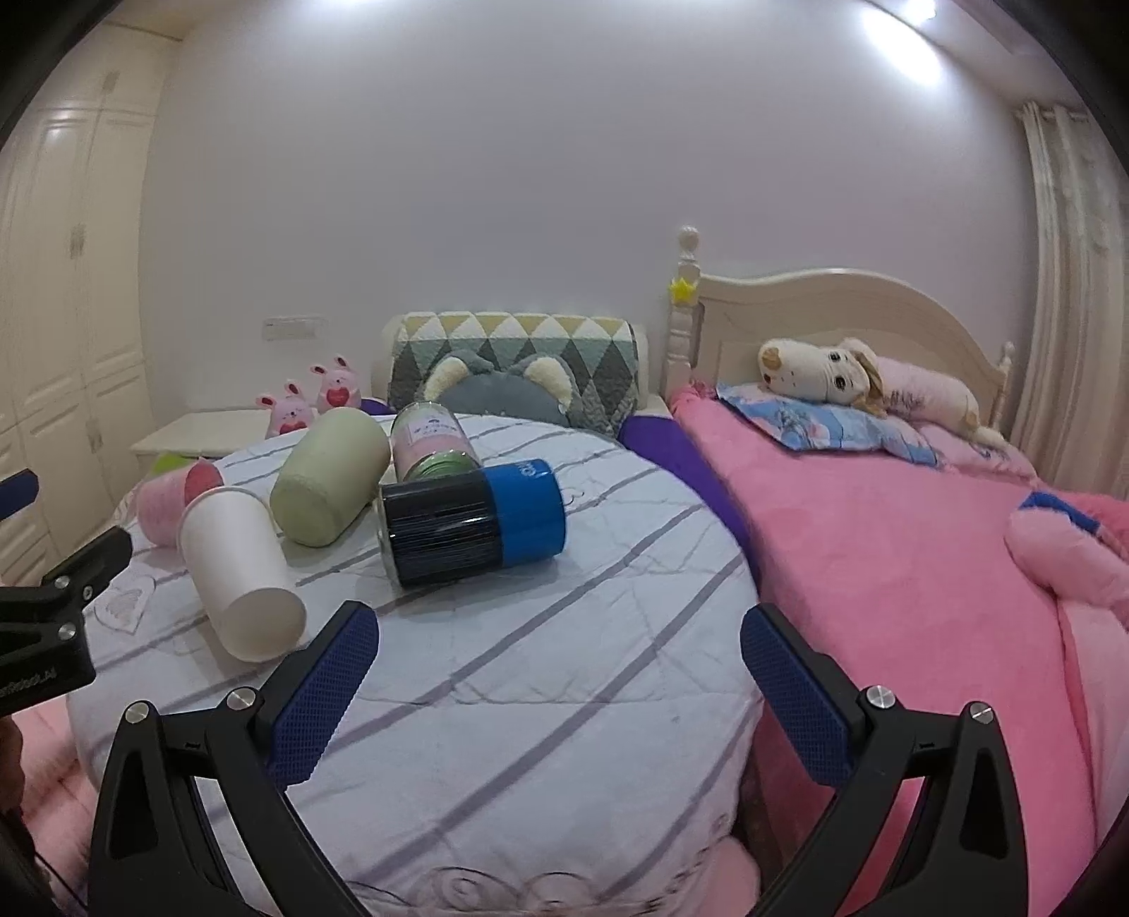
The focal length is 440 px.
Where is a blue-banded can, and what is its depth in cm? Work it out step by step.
Location: (452, 527)
Endpoints: (381, 539), (563, 507)
Span in pixels = √((563 - 381)² + (539 - 507)²) = 185 px
Actual span ≈ 10.7 cm
Depth = focal length × actual span / span in pixels = 440 × 10.7 / 185 = 25.4 cm
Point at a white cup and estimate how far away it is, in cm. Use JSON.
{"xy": [229, 546], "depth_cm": 17.6}
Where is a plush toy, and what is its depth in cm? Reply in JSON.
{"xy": [291, 412], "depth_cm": 70.8}
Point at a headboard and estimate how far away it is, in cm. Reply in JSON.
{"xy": [723, 319], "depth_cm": 116.4}
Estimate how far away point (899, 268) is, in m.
1.049
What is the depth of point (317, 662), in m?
0.077
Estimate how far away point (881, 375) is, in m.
1.007
